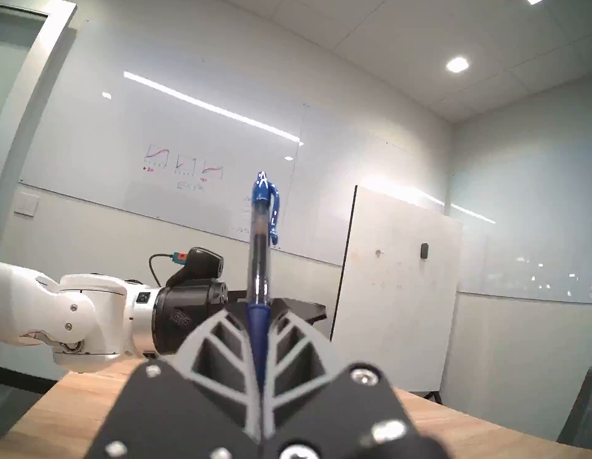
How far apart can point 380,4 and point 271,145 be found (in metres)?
1.287

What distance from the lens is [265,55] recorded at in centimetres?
228.1

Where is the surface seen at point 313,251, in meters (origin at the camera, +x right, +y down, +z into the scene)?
(0.146, 0.165, 2.370)

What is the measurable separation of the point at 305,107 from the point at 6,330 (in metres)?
2.478

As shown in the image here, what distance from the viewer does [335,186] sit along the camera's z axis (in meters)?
2.501

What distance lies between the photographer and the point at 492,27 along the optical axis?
1.947 meters

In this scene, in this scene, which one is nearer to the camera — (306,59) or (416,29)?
(416,29)

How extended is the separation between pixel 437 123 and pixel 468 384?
2.516 metres

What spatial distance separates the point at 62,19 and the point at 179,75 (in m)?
0.863

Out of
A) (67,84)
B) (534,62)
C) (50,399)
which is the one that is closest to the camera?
(50,399)

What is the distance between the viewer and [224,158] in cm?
207.6

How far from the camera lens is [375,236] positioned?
228.3 cm

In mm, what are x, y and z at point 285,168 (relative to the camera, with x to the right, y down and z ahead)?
(-75, -472, 2293)

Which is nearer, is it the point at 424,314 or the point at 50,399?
the point at 50,399

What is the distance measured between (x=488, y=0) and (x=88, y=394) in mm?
2784

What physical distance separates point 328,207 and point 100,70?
191.9 cm

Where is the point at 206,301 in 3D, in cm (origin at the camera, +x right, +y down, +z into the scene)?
(-8.4, 6.9, 27.8)

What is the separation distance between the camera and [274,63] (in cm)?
231.3

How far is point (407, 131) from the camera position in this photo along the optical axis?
2943 mm

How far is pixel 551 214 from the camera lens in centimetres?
221.2

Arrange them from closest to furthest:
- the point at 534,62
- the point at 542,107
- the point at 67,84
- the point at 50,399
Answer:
1. the point at 50,399
2. the point at 67,84
3. the point at 534,62
4. the point at 542,107

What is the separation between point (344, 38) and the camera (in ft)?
7.902
